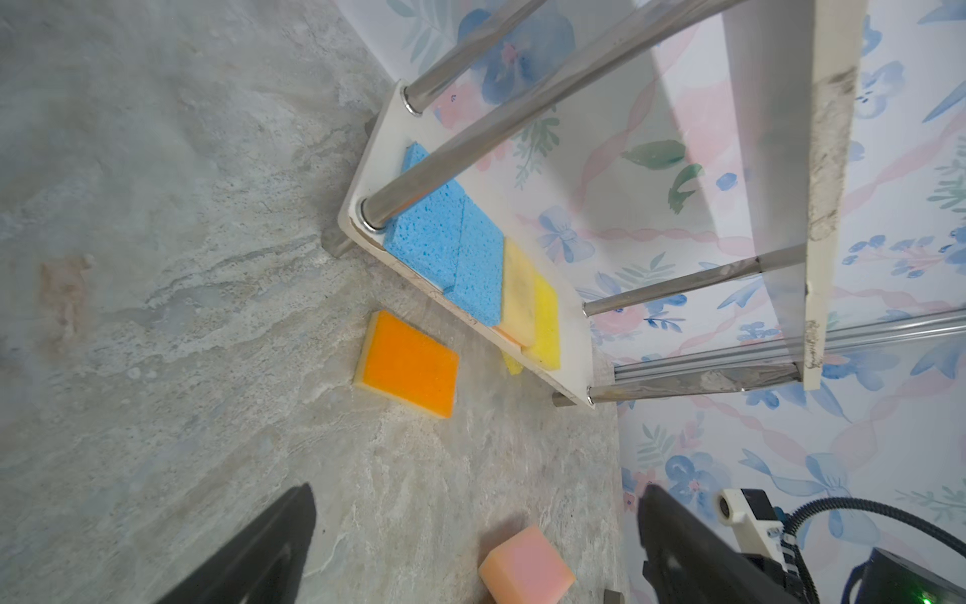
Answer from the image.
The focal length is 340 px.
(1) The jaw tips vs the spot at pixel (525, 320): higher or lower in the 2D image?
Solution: The jaw tips are lower in the 2D image.
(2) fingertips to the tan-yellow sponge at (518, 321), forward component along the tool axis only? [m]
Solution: Roughly 0.284 m ahead of the tips.
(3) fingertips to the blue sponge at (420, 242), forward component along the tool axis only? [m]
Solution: Roughly 0.236 m ahead of the tips.
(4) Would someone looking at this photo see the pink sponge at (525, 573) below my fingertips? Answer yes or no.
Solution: Yes.
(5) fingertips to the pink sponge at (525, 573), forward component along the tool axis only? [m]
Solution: Roughly 0.146 m ahead of the tips.
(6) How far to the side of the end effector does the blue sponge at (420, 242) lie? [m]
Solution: 0.045 m to the left.
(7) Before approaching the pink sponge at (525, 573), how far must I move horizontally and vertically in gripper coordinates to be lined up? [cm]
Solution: To line the gripper up with the pink sponge at (525, 573) in its own frame, it should move 5.6 cm to the right and 31.4 cm down.
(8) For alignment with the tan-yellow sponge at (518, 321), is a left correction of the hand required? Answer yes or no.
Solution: no
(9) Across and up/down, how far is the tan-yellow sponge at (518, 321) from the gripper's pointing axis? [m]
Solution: It's 0.054 m to the right and 0.100 m down.
